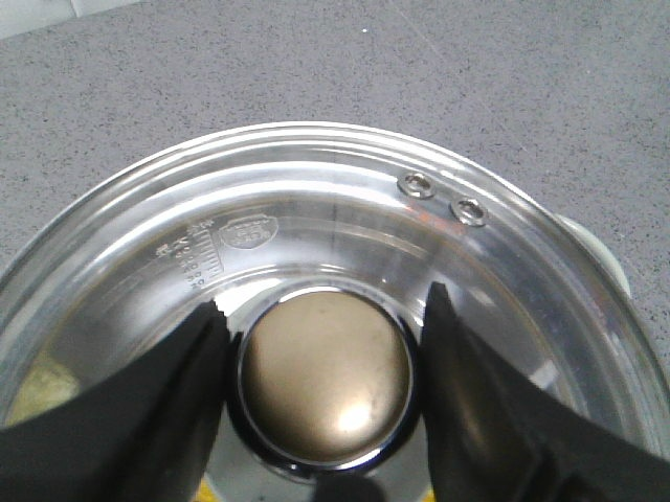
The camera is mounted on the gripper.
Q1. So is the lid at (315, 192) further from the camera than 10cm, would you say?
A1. Yes.

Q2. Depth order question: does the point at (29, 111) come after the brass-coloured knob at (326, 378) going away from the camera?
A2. Yes.

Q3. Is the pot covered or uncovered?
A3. Covered

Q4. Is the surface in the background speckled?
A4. Yes, the grey surface has a speckled pattern.

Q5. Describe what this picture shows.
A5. A black gripper is positioned around the brass-coloured knob of a clear lid on a shiny metal pot, which sits on a speckled grey surface.

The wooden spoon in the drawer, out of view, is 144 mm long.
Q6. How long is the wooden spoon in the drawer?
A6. 144 mm

